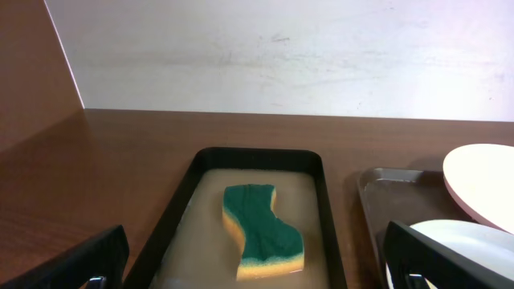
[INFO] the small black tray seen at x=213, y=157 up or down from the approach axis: down
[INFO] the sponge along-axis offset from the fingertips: 0.123 m
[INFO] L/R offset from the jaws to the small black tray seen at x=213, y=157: 0.074 m to the left
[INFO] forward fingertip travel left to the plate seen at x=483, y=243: 0.137 m
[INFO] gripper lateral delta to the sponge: 0.012 m to the right
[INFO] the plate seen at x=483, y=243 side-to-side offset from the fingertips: 0.248 m to the right
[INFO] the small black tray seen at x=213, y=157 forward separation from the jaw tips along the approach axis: 0.308 m
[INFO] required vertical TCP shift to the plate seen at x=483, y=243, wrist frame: 0.150 m down
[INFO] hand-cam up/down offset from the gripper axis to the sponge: 0.130 m down
